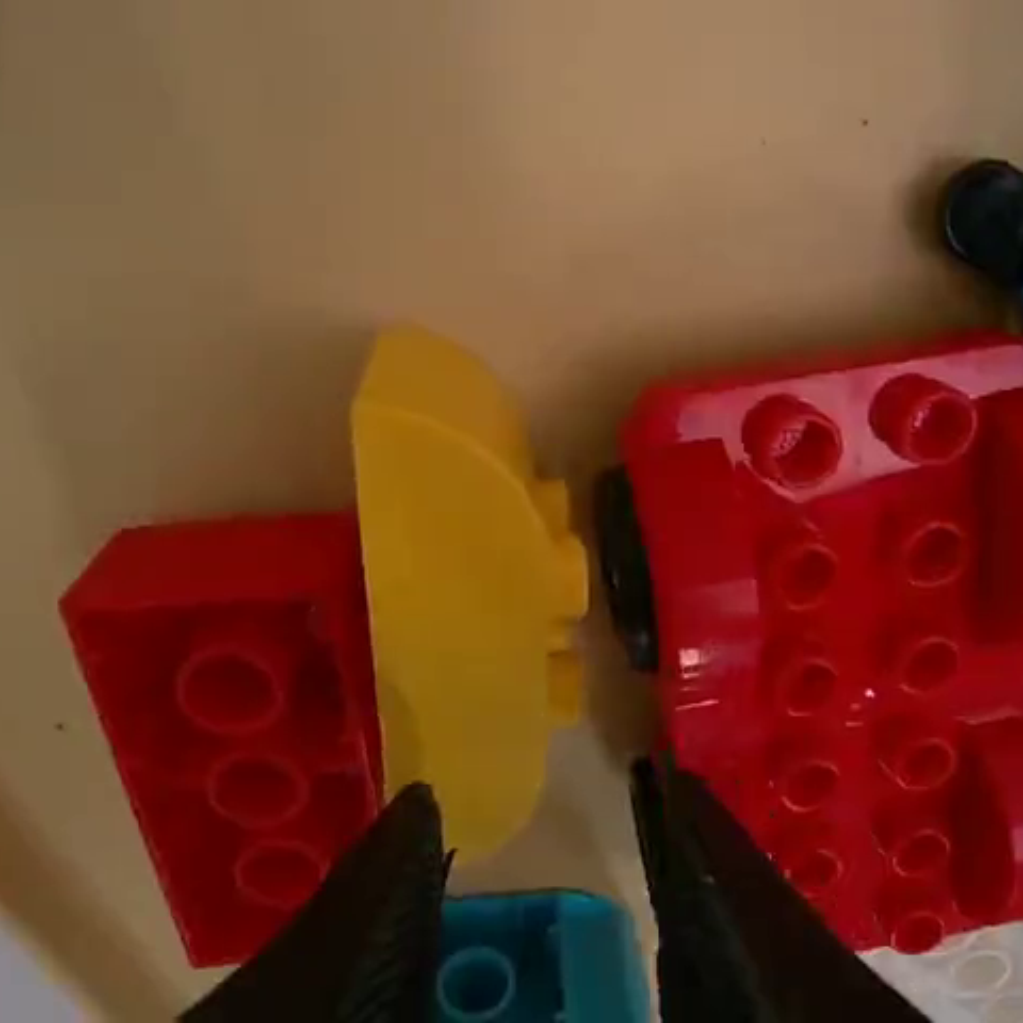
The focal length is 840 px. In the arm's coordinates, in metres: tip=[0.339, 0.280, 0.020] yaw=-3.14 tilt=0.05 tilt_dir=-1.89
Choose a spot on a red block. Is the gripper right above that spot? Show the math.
Red block: at (241, 744)
Spot straight below the gripper: (552, 775)
Error right in the picture ≈ -0.037 m
Error up in the picture ≈ 0.005 m
Picture right, in the arm's axes = (cos(yaw), sin(yaw)) = (cos(-3.14), sin(-3.14)) = (-1.000, -0.002)
Picture up, in the arm's axes = (-sin(yaw), cos(yaw)) = (0.002, -1.000)
Move = error right × picture right + error up × picture up = -0.037 × (-1.000, -0.002) + 0.005 × (0.002, -1.000) = (0.037, -0.005) m
New position = tip + move = (0.339, 0.280) + (0.037, -0.005) = (0.376, 0.275) m
Length of the move = √(0.037² + (-0.005)²) = 0.037 m
Lined up (within 0.02 m)? 0.037 ≥ 0.02, so no
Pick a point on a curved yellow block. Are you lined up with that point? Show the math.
Curved yellow block: at (459, 597)
Spot straight below the gripper: (552, 775)
Error right in the picture ≈ -0.010 m
Error up in the picture ≈ 0.026 m
Picture right, in the arm's axes = (cos(yaw), sin(yaw)) = (cos(-3.14), sin(-3.14)) = (-1.000, -0.002)
Picture up, in the arm's axes = (-sin(yaw), cos(yaw)) = (0.002, -1.000)
Move = error right × picture right + error up × picture up = -0.010 × (-1.000, -0.002) + 0.026 × (0.002, -1.000) = (0.010, -0.026) m
New position = tip + move = (0.339, 0.280) + (0.010, -0.026) = (0.349, 0.254) m
Length of the move = √(0.010² + (-0.026)²) = 0.028 m
Lined up (within 0.02 m)? 0.028 ≥ 0.02, so no
